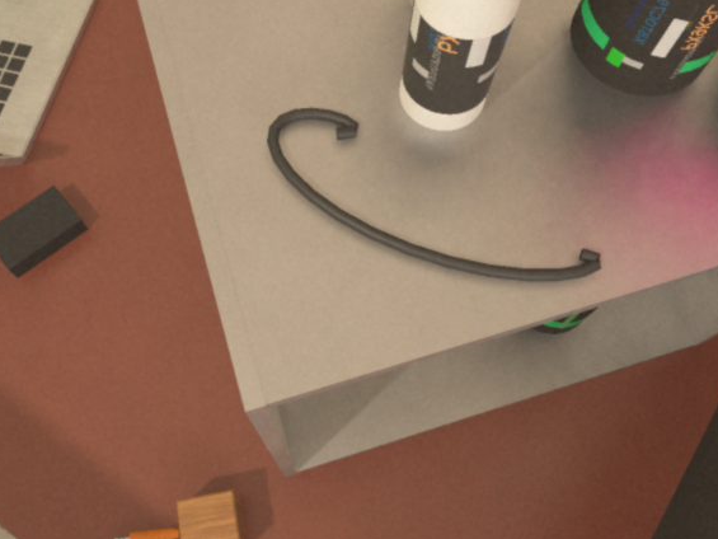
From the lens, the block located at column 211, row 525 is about 568 millimetres away.
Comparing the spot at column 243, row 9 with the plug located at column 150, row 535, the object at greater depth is the plug located at column 150, row 535.
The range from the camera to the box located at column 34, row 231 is 675 millimetres.
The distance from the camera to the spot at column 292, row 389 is 325 millimetres.
